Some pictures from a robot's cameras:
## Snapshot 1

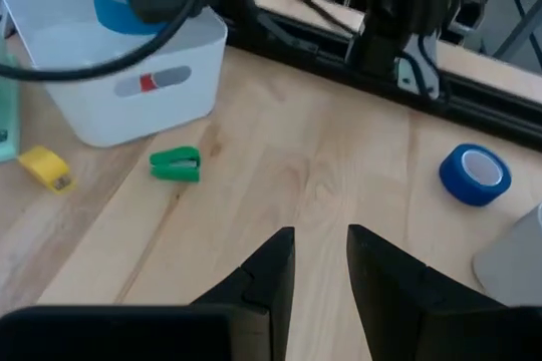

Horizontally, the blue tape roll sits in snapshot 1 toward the right.
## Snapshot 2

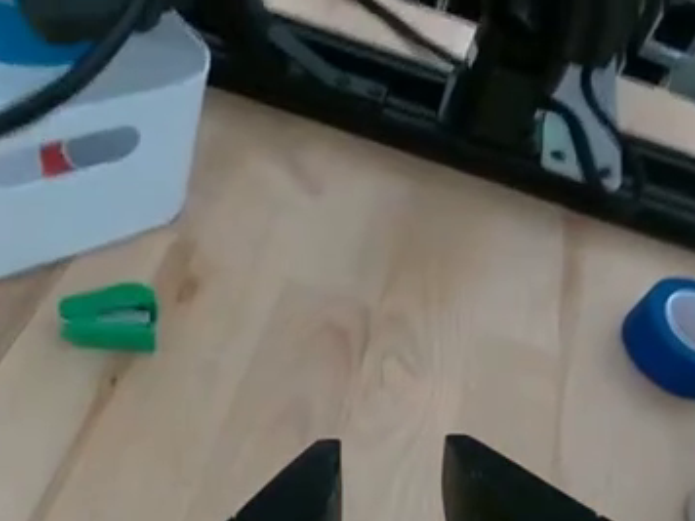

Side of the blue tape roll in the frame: right.
